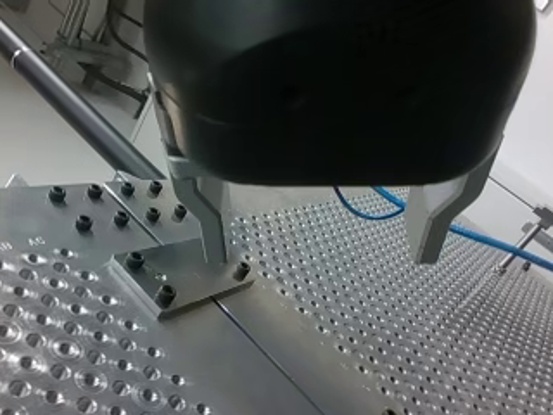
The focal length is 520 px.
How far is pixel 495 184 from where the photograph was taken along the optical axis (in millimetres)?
1357

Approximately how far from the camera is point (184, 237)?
383mm

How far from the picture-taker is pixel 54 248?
301 millimetres

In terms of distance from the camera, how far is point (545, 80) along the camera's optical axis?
143.1 centimetres

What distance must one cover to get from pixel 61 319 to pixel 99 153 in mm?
287

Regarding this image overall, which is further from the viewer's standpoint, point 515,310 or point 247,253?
point 515,310

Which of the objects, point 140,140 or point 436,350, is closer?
point 436,350

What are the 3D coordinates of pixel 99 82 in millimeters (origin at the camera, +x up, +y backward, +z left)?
(519, -2213, 735)

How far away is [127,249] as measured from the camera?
0.336 meters

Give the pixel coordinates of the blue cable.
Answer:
[519,251]

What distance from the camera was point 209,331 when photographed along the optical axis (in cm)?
31.4

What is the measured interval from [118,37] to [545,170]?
167.4 cm

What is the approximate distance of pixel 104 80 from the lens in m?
2.196

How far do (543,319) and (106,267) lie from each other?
23.79 inches

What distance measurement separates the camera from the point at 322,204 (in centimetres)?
59.7

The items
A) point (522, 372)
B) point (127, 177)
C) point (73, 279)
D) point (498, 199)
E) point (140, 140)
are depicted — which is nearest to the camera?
point (73, 279)

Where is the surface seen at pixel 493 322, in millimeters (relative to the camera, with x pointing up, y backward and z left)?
(-128, -580, -241)

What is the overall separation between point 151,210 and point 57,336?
147mm
